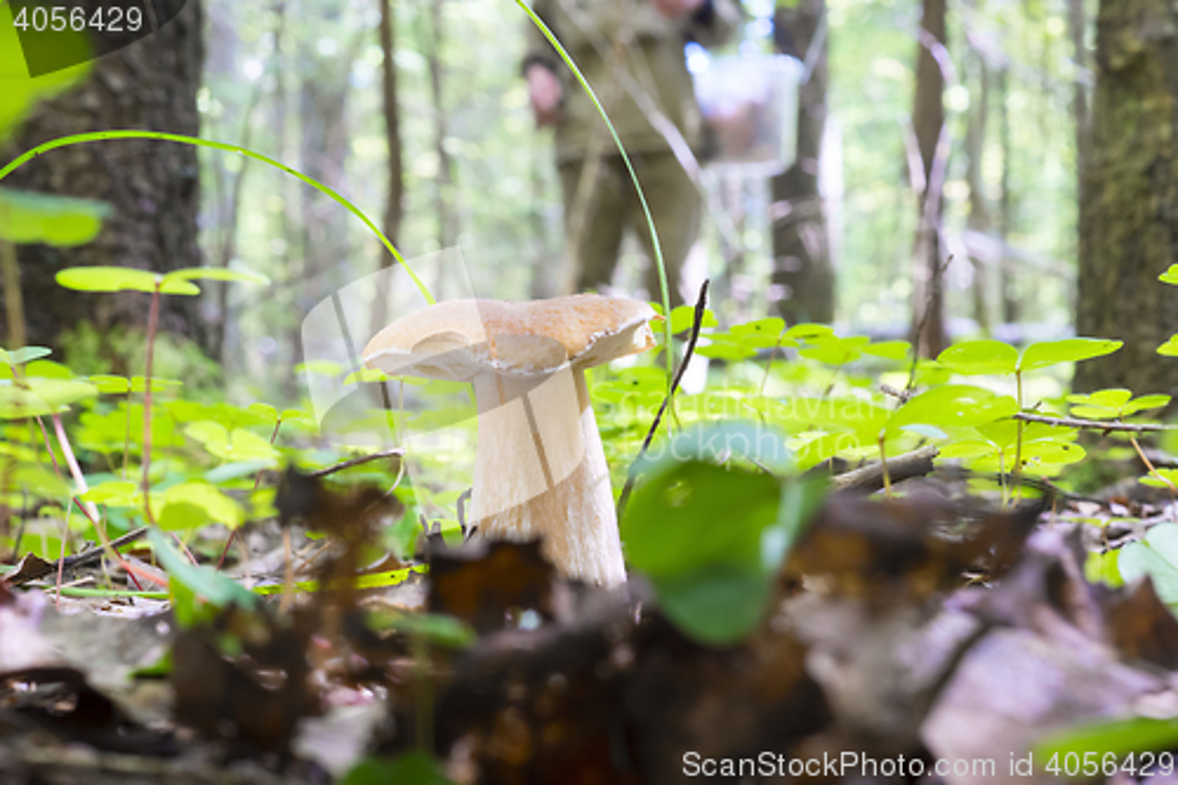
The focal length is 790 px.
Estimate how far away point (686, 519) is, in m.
0.145
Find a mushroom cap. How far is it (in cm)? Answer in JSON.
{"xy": [512, 335], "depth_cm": 28.7}
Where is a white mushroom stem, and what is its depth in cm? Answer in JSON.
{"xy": [545, 472], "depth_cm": 32.5}
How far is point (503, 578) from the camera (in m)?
0.162
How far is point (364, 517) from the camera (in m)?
0.165
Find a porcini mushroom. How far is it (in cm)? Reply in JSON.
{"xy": [531, 413], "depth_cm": 32.5}
